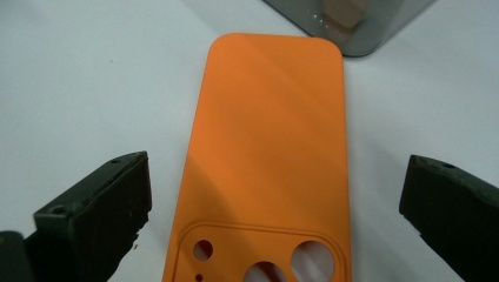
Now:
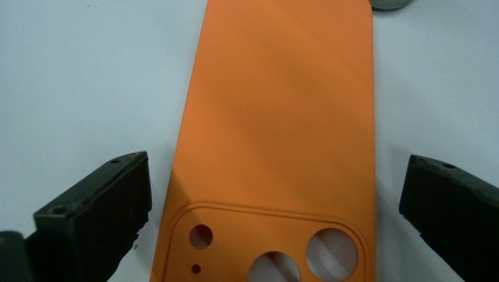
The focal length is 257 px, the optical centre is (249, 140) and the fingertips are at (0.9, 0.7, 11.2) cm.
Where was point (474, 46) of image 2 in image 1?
[433, 84]
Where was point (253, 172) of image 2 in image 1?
[247, 192]
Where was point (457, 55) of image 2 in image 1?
[419, 92]
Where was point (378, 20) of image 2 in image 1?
[349, 64]
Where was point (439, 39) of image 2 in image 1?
[403, 79]
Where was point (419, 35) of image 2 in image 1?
[385, 76]
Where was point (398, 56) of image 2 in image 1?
[368, 94]
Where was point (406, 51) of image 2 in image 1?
[375, 89]
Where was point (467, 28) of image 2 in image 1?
[426, 70]
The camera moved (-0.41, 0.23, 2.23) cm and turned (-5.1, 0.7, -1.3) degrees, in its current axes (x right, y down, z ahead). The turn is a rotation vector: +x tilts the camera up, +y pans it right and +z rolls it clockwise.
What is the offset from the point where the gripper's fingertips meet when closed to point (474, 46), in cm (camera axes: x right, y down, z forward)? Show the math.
Same point in image 1: (433, 84)
Lens distortion: small
Without the rotation = (433, 84) rotated by (5.1, -0.7, 1.3) degrees = (434, 64)
Shift in x = 434 - 474 = -40 px
Pixels from centre = 434 - 249 = 185 px
Depth = (focal length · move right - pixels from centre · move ahead) / shift = (257 · (-0.41) - 185 · 2.23) / (-40) = (-105.37 - 412.55) / (-40) = -517.92 / (-40) = 12.9 cm
Right of the camera ≈ 11.5 cm
Down from the camera ≈ -4.8 cm
From the fingertips = (right, down, depth) - fingertips = (11.5, -4.8, 12.9) - (0.9, 0.7, 11.2) = (10.6, -5.5, 1.7) cm
Would the fingertips close on that exact spot? no
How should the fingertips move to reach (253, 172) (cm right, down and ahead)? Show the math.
Same point in image 1: (247, 192)
Lens distortion: small
Without the rotation = (247, 192) rotated by (5.1, -0.7, 1.3) degrees = (243, 168)
Shift in x = 243 - 253 = -10 px
Pixels from centre = 243 - 249 = -6 px
Depth = (focal length · move right - pixels from centre · move ahead) / shift = (257 · (-0.41) - (-6) · 2.23) / (-10) = (-105.37 - (-13.38)) / (-10) = -91.99 / (-10) = 9.2 cm
Right of the camera = (x - centre x) · depth / focal length = (253 - 249) · 9.2 / 257 = 0.1 cm
Down from the camera = (y - centre y) · depth / focal length = (172 - 140) · 9.2 / 257 = 1.1 cm
From the fingertips = (right, down, depth) - fingertips = (0.1, 1.1, 9.2) - (0.9, 0.7, 11.2) = (-0.8, 0.4, -2.0) cm
Would the fingertips close on that exact spot? yes
